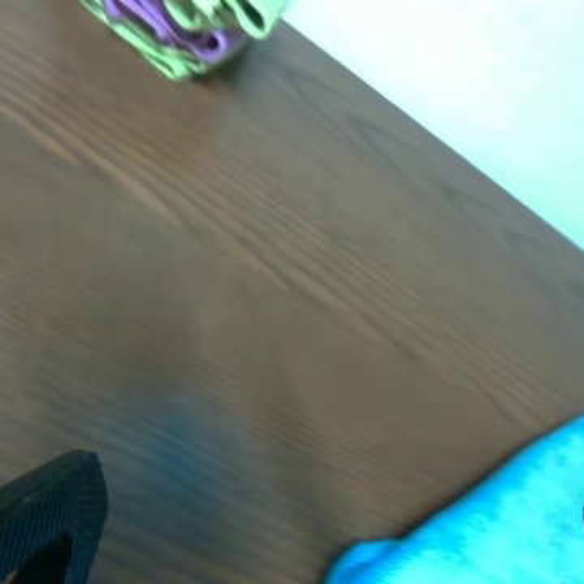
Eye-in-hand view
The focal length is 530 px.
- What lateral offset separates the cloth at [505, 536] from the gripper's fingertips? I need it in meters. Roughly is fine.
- Should be 0.09m right.
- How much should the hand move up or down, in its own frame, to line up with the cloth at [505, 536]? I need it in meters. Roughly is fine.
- The gripper should go 0.18m down.
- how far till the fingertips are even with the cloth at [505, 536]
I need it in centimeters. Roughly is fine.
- 13cm.
